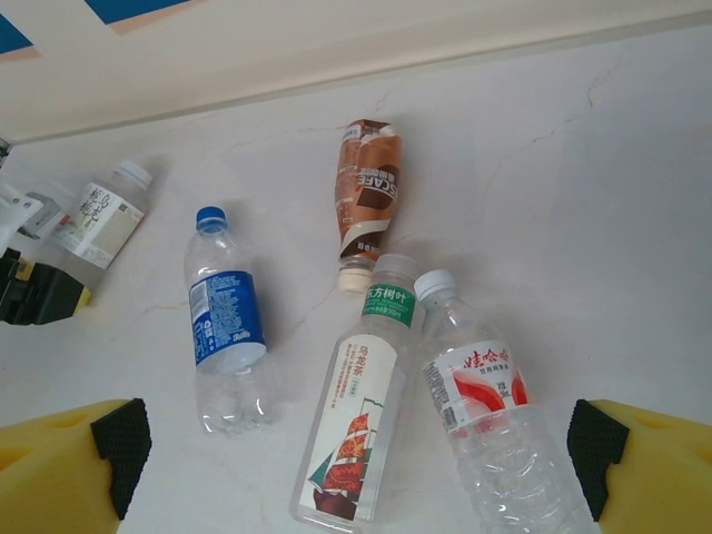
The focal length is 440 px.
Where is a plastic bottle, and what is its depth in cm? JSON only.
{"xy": [234, 401], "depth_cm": 34.1}
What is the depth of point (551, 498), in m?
0.256
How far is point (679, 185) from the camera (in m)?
0.357
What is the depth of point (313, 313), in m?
0.410
